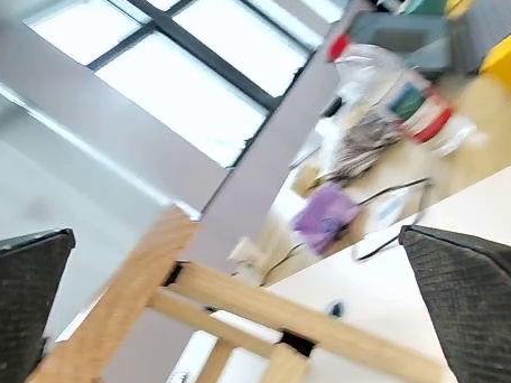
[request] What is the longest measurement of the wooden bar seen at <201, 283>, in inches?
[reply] Maybe 8.5 in.
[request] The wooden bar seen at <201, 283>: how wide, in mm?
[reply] It's about 20 mm across.
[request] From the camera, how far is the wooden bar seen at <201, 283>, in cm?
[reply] It's 23.7 cm away.
